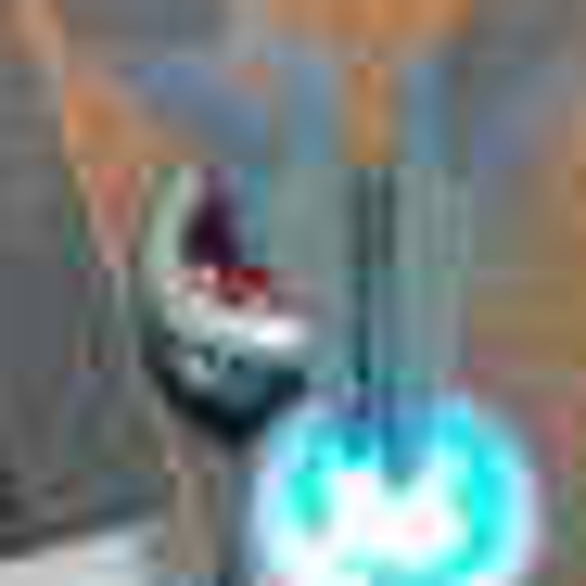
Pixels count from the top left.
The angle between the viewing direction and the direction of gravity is 37°.
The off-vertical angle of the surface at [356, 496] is 82°.
